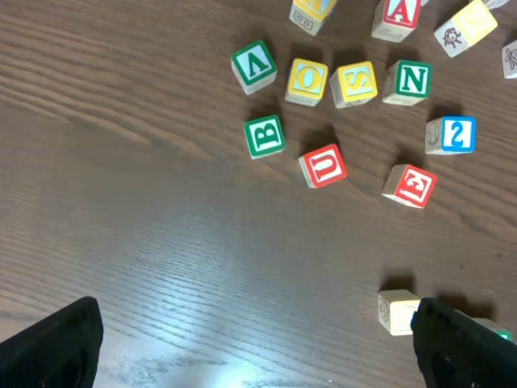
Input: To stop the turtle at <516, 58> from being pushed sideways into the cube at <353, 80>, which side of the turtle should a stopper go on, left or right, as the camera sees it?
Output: left
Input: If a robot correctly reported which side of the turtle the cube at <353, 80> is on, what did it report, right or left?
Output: left
